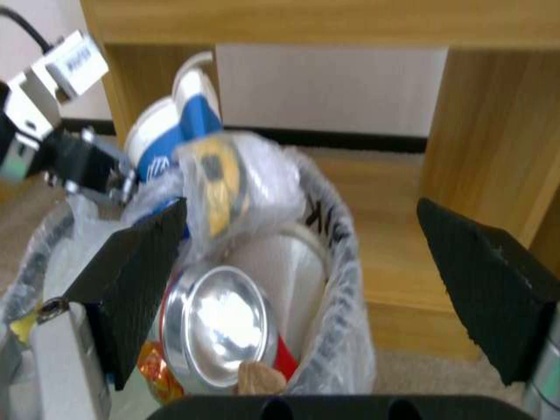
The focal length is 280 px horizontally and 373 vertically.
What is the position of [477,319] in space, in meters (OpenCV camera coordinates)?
(0.064, 0.027, 0.090)

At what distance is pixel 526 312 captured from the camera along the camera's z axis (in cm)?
7.3

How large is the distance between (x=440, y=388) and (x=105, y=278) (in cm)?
58.6

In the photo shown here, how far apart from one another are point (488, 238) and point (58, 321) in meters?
0.118

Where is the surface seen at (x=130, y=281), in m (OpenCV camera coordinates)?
(-0.042, 0.015, 0.078)

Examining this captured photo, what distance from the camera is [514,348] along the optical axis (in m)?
0.077

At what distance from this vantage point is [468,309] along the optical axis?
0.094m

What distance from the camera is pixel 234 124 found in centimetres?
105.8

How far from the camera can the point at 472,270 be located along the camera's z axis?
9.2 cm

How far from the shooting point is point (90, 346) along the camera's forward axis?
67 mm

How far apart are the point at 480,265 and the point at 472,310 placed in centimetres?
1.2

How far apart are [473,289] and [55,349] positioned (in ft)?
0.376

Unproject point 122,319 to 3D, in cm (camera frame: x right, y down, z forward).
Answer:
(-4.2, 2.2, 7.4)

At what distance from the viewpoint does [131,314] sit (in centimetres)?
7.9

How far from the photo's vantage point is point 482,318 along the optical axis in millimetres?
88

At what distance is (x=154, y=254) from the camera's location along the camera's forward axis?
0.092m

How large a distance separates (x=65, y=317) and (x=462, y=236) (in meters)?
0.116
